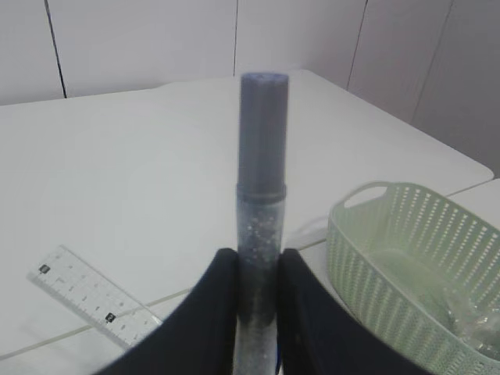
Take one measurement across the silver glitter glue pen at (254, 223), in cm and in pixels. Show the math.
Real size ≈ 1.3 cm
Edges: (237, 223), (283, 224)
Size in the image = √((283 − 237)² + (224 − 223)²) = 46 px
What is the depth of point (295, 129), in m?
0.769
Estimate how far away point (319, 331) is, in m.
0.075
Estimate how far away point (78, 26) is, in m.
0.790
